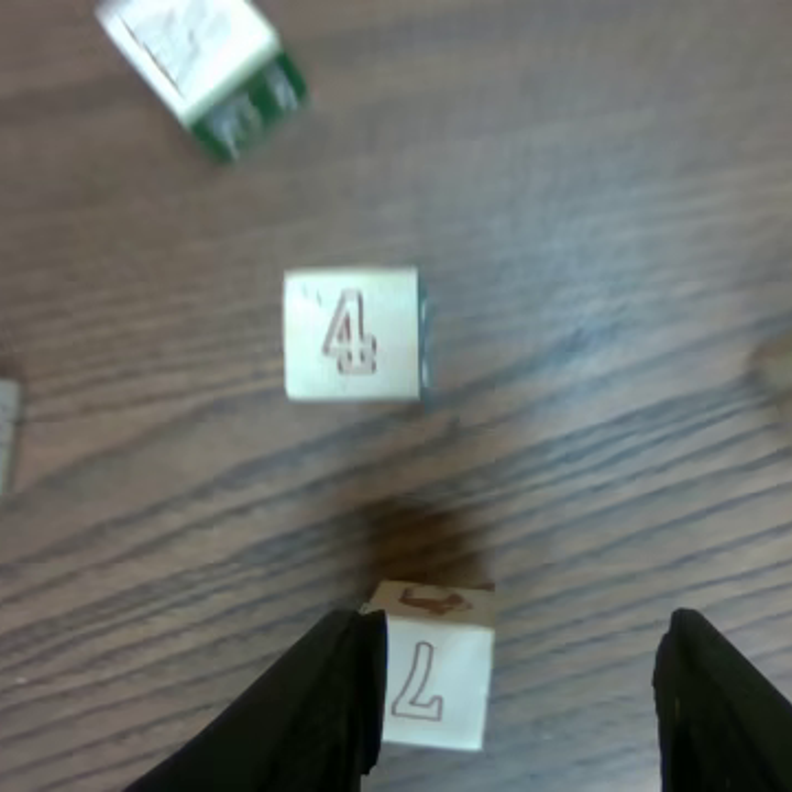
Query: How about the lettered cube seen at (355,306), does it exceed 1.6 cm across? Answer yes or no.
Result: Yes.
